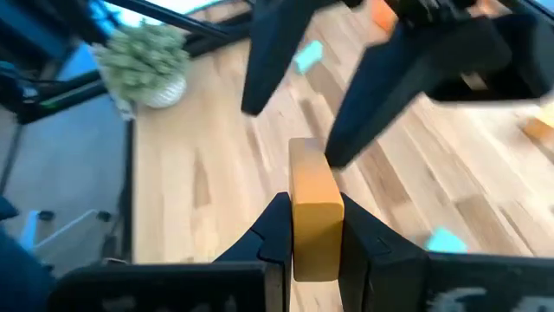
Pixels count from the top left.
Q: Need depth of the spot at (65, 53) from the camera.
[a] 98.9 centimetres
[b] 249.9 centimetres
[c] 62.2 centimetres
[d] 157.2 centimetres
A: b
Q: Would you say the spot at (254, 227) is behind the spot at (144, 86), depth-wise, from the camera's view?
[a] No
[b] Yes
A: a
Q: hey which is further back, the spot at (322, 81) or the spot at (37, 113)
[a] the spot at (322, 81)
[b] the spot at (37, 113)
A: b
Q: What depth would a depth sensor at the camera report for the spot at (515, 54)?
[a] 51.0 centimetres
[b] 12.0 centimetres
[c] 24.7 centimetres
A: b
